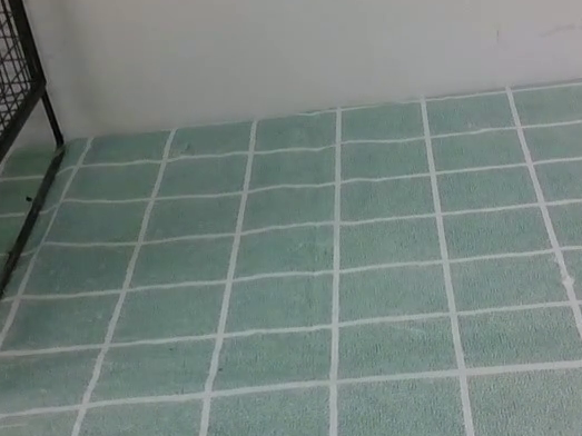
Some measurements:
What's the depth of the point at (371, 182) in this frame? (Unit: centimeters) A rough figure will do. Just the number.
51
